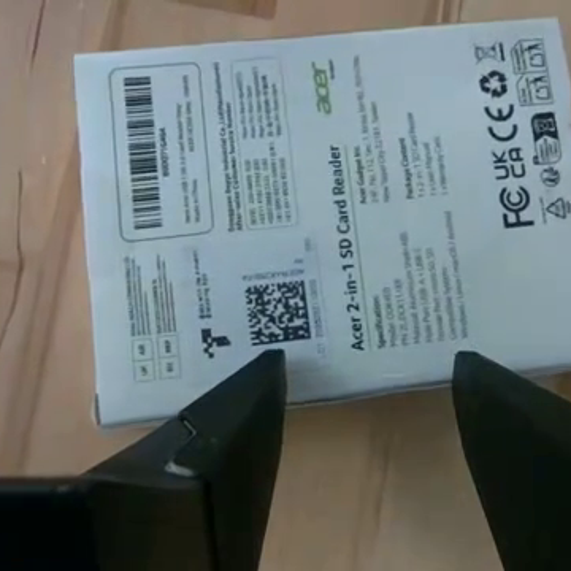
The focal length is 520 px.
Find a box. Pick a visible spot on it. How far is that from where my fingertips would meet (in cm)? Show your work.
Where the fingertips would meet: at (379, 379), depth ≈ 11.0 cm
Box: at (340, 216), depth ≈ 10.7 cm
Forward = object depth − fingertip depth = 10.7 − 11.0 = -0.3 cm
Right of the fingertips ≈ -0.8 cm
Down from the fingertips ≈ -3.4 cm
Distance = √(forward² + right² + down²) = √((-0.3)² + (-0.8)² + (-3.4)²) = 3.5 cm
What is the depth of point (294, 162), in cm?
10.8
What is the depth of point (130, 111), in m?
0.107
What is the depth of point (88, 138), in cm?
10.6
